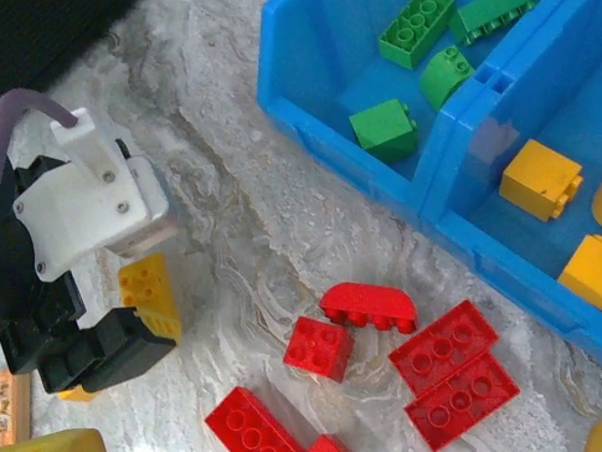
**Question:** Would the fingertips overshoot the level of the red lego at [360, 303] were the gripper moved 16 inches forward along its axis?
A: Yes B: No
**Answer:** A

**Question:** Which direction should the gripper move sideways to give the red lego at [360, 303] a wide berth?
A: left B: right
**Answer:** A

